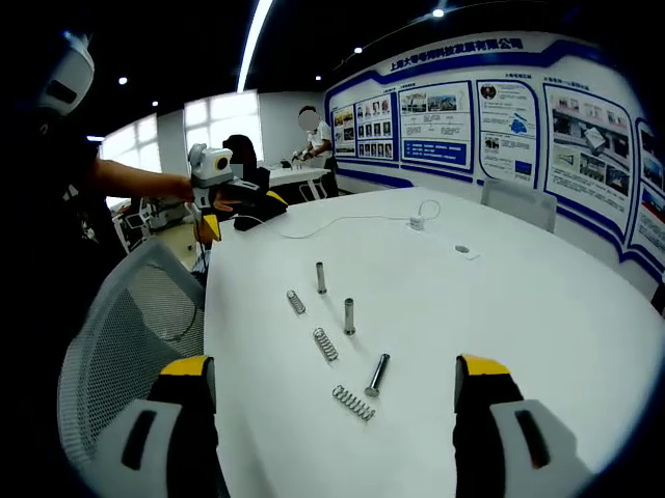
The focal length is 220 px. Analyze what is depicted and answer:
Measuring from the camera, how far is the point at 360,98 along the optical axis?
10.018ft

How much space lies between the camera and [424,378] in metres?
0.219

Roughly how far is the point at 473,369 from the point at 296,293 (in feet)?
1.122

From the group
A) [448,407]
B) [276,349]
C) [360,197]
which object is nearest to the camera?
[448,407]

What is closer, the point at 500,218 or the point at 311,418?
the point at 311,418

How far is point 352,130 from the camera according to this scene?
360.9cm

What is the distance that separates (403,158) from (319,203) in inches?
93.36

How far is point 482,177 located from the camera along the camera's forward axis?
5.865 feet

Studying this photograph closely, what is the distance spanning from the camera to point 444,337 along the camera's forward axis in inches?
10.65

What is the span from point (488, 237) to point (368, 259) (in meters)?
0.419

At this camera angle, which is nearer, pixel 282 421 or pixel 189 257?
pixel 282 421

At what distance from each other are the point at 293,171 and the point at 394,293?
244.9cm

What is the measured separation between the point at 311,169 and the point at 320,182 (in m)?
0.197

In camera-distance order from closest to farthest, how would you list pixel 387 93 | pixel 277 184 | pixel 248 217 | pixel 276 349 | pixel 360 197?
pixel 276 349 → pixel 248 217 → pixel 360 197 → pixel 277 184 → pixel 387 93

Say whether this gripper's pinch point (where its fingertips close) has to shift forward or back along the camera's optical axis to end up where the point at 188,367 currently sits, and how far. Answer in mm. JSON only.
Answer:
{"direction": "back", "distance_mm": 47}

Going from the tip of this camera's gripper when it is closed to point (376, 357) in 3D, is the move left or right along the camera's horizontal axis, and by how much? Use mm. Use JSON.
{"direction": "right", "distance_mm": 48}

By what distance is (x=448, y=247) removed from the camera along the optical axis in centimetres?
51.7

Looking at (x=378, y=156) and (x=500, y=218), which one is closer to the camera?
(x=500, y=218)

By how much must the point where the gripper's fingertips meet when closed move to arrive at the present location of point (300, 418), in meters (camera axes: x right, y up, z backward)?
(-0.042, -0.111, -0.060)

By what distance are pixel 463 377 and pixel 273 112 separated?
5.075 metres

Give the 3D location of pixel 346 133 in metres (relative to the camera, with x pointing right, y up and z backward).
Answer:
(0.199, 2.429, -3.812)

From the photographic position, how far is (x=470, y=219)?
27.79 inches

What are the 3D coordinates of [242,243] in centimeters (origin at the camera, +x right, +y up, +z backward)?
(-28.0, 4.1, -61.3)

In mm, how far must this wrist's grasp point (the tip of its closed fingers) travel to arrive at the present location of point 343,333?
181

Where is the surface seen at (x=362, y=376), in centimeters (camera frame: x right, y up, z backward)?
(3.1, -14.3, -23.4)

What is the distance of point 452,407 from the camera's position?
176 millimetres

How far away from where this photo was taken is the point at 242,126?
3.667 metres
